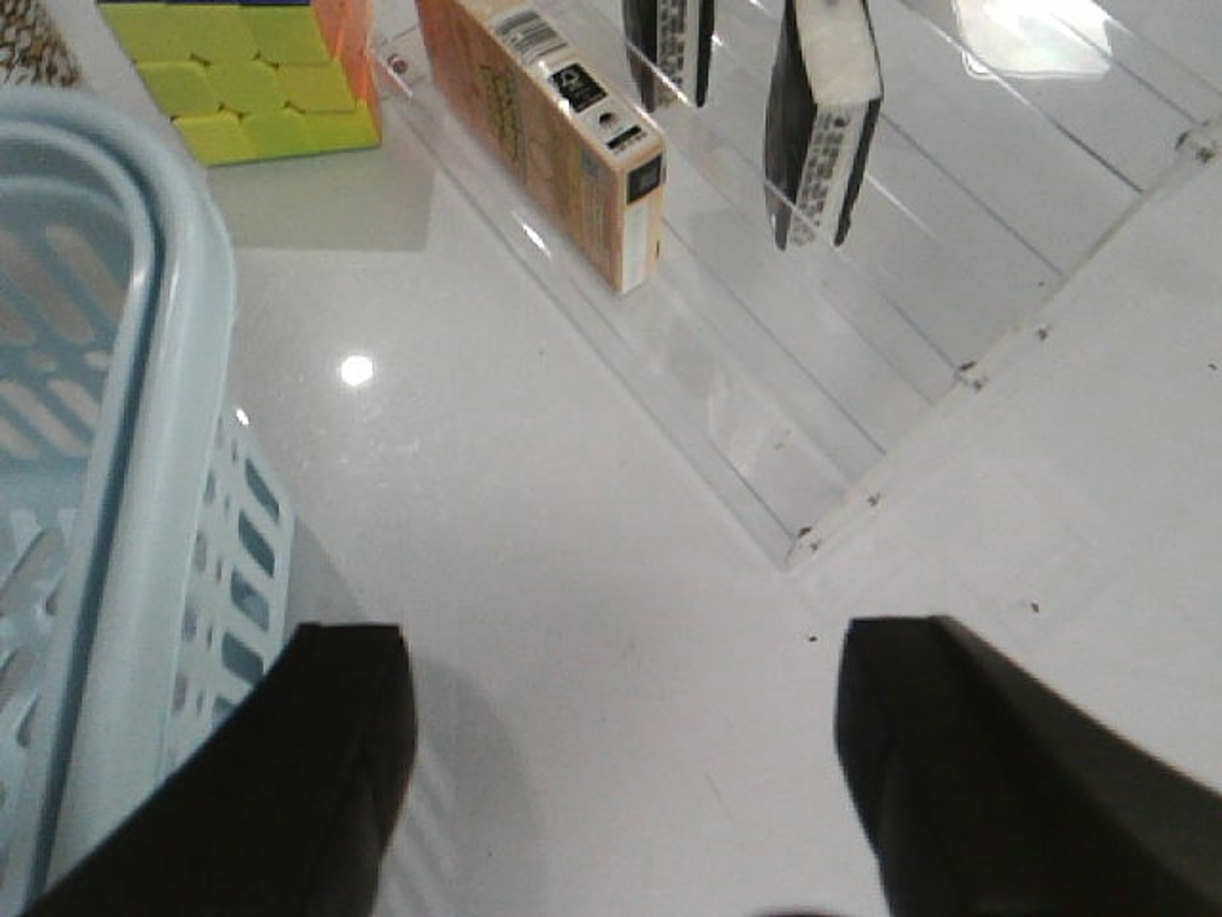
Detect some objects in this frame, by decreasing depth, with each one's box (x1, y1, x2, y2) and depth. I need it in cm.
1. clear acrylic display rack: [376, 0, 1222, 564], 46.9 cm
2. yellow cube puzzle: [99, 0, 380, 164], 41.5 cm
3. orange cardboard box: [416, 0, 666, 292], 36.3 cm
4. light blue plastic basket: [0, 90, 294, 915], 19.2 cm

